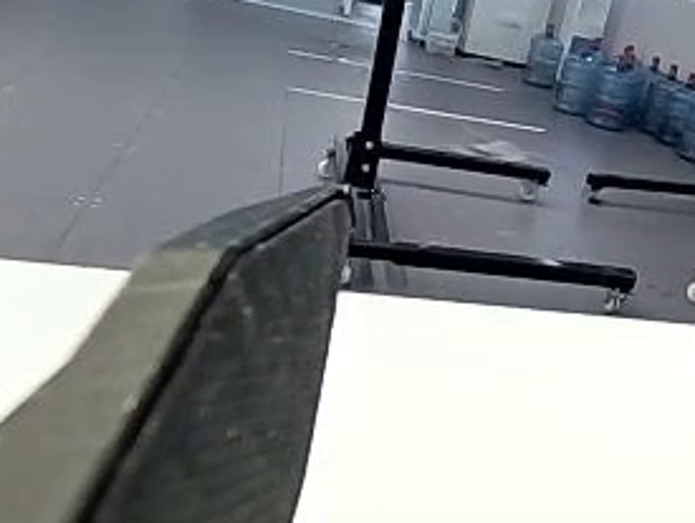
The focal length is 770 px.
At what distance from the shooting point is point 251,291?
0.077 m

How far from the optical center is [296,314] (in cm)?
8.9

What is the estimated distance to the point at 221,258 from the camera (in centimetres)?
7.5

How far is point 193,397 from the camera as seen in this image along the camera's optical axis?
0.068 m

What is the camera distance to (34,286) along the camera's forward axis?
427 millimetres

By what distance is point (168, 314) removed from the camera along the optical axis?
71 millimetres

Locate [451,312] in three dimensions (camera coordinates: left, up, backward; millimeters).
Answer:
(-62, -31, -463)

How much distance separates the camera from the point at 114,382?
0.216 ft

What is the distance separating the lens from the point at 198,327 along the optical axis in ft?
0.229

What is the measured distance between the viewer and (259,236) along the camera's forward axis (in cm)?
8.0

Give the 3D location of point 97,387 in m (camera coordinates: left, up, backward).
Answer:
(0.018, -0.009, -0.066)

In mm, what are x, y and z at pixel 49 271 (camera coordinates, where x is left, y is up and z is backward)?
(148, -3, -441)
